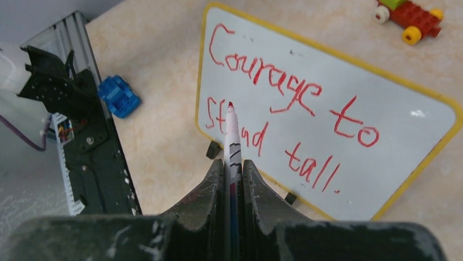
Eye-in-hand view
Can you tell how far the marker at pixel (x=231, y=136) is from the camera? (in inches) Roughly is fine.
6in.
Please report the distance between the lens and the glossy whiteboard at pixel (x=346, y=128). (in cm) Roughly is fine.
28cm.
